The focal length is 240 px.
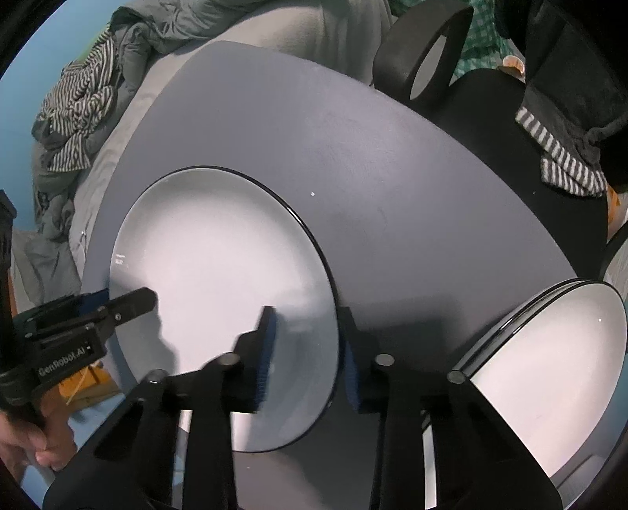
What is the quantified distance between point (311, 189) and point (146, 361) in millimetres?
172

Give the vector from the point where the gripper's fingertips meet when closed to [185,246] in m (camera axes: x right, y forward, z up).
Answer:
(-0.079, 0.016, 0.042)

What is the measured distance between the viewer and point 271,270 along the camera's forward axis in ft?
0.412

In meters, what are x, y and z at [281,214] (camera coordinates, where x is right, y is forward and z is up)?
(-0.010, 0.103, 0.018)

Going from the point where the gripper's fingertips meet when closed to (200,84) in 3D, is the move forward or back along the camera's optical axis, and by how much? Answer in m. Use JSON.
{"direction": "forward", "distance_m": 0.025}

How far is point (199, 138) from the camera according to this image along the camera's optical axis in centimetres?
15.2

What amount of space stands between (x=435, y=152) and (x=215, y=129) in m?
0.144

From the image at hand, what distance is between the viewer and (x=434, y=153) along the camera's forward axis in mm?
109

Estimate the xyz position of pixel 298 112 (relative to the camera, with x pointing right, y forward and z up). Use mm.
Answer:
(-4, 130, 88)

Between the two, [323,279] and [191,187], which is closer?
[323,279]

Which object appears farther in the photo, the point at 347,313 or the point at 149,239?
the point at 149,239

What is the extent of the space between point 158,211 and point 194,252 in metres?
0.037

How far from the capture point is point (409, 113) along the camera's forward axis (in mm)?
112

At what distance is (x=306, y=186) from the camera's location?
5.10 inches

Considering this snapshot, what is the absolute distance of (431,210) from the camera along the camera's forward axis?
111 millimetres

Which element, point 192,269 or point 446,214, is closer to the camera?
point 446,214

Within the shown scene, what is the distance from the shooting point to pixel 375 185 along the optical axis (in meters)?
0.119

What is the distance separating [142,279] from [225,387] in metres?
0.130

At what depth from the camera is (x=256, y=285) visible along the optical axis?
13.2 centimetres

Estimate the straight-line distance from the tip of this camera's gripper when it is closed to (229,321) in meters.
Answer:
0.049

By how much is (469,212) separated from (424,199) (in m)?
0.026

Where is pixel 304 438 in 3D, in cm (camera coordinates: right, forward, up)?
(0.0, 13.2, -12.6)

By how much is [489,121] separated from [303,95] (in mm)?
353

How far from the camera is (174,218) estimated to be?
0.138 metres

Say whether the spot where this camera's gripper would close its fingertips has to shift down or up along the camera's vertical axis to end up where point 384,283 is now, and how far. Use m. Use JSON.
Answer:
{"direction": "up", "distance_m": 0.022}
